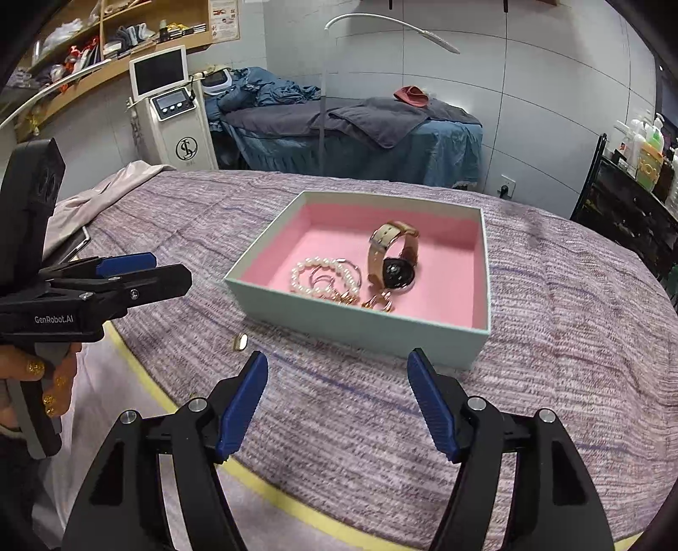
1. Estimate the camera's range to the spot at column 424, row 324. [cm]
about 14.3 cm
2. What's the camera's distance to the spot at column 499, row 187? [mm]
about 1038 mm
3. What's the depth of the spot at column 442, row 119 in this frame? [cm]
about 69.1 cm
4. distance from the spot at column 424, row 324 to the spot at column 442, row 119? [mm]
about 849 mm
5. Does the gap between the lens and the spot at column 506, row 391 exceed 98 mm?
yes
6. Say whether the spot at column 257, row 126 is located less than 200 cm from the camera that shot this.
yes
